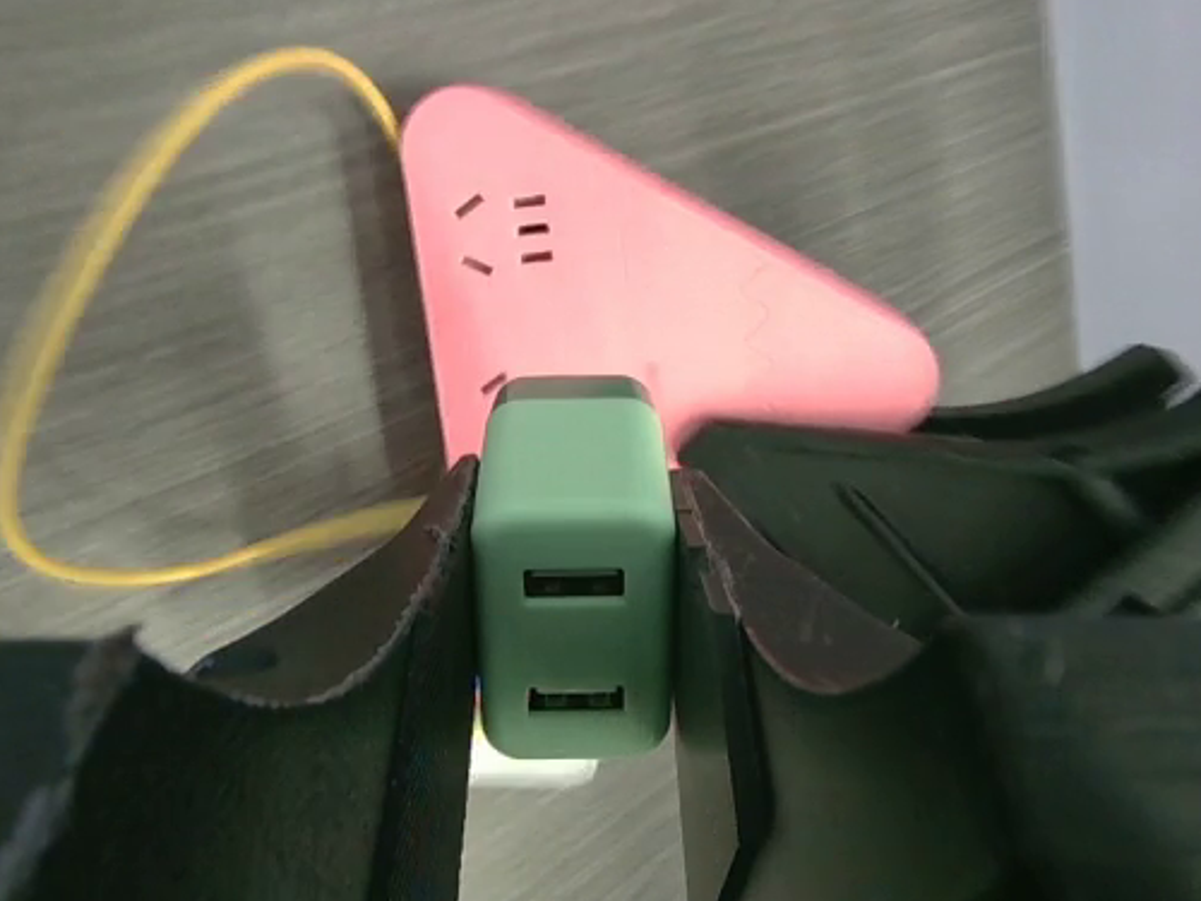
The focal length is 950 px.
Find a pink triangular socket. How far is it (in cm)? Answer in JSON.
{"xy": [568, 263], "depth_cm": 21.2}
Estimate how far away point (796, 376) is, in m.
0.206
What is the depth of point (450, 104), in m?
0.210
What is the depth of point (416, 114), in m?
0.211
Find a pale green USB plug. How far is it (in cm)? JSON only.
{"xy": [572, 532], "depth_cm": 11.6}
